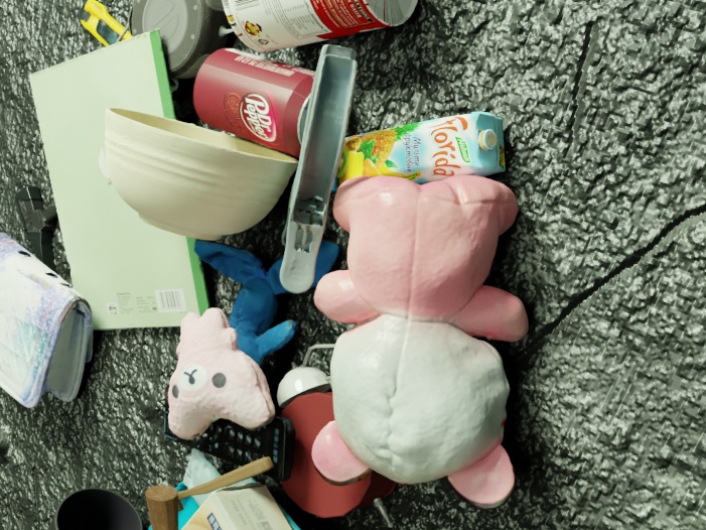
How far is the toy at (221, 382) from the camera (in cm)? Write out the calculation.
Edges: (191, 312), (191, 440)
True size ≈ 9.5 cm
Size in pixels = 440 − 312 = 128 px
Focal length ≈ 920 px
Distance from the camera = focal length × true size / size in pixels = 920 × 9.5 / 128 = 68.3 cm
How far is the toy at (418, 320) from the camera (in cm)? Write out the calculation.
Edges: (483, 177), (474, 505)
True size ≈ 21.5 cm
Size in pixels = √((483 − 474)² + (505 − 177)²) = 328 px
Distance from the camera = focal length × true size / size in pixels = 920 × 21.5 / 328 = 60.3 cm
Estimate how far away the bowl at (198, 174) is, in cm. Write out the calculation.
Edges: (100, 150), (277, 202)
True size ≈ 14.1 cm
Size in pixels = √((277 − 100)² + (202 − 150)²) = 184 px
Distance from the camera = focal length × true size / size in pixels = 920 × 14.1 / 184 = 70.5 cm
